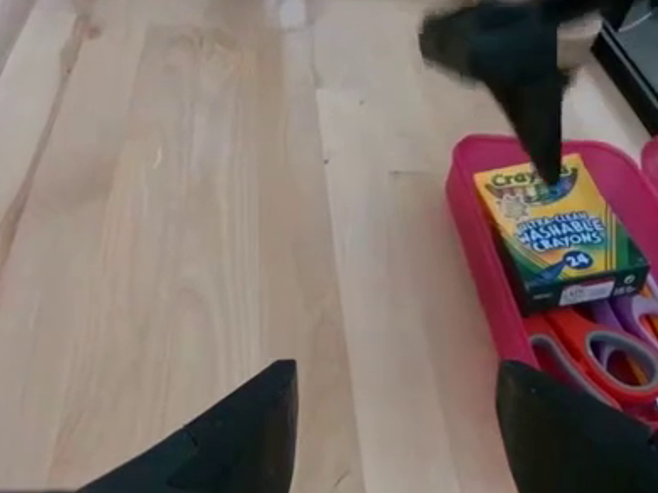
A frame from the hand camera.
Q1. Looking at this frame, how far are the fingertips from the red-handled scissors?
A1. The red-handled scissors lie roughly 9.1 inches from the fingertips.

Q2. Would moving the gripper 6 inches in its pointing direction leave it still before the crayon box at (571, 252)? True or false?
A2. true

Q3. Lateral offset, tool tip to the crayon box?
A3. Compared with the fingertips, the crayon box sits off to the side by 4.7 inches to the right.

